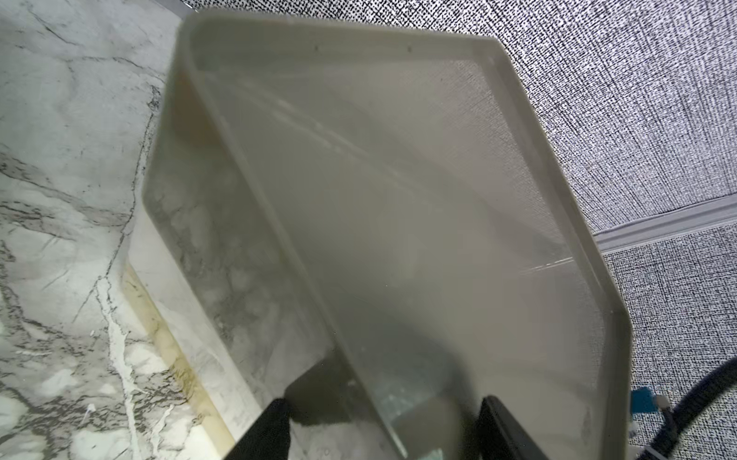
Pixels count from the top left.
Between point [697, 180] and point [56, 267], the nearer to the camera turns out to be point [56, 267].
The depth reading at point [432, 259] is 98 mm.
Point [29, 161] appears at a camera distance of 198 mm.
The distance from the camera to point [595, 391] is 155 mm.
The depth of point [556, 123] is 453 mm.
